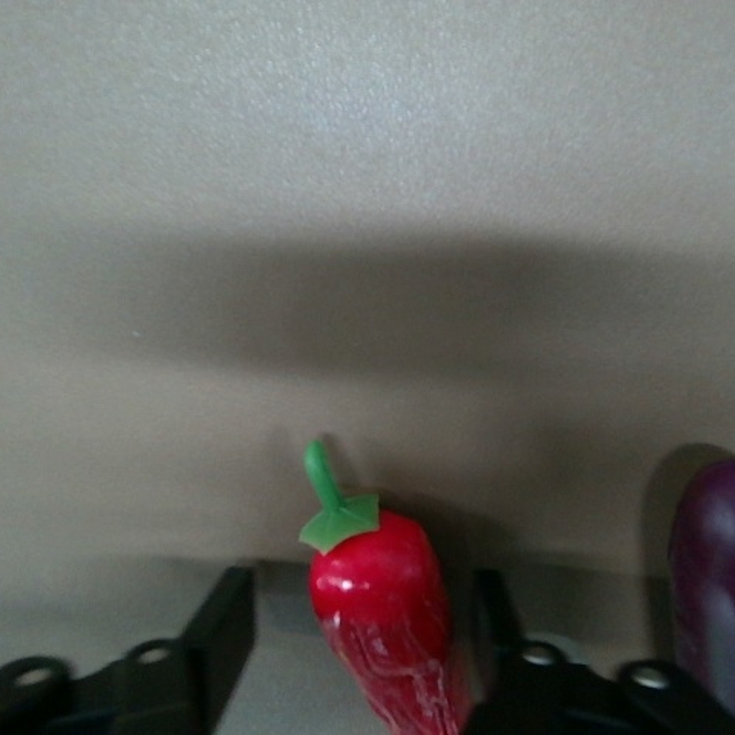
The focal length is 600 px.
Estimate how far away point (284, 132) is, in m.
0.12
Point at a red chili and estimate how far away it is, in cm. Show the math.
Location: (383, 620)
Opposite edges: (310, 599), (443, 579)
Size in pixels = √((443 − 310)² + (599 − 579)²) = 134 px
True size ≈ 3.1 cm
Depth = focal length × true size ÷ size in pixels = 600 × 3.1 ÷ 134 = 13.9 cm
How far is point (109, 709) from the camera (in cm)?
10.1
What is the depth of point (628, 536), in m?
0.15
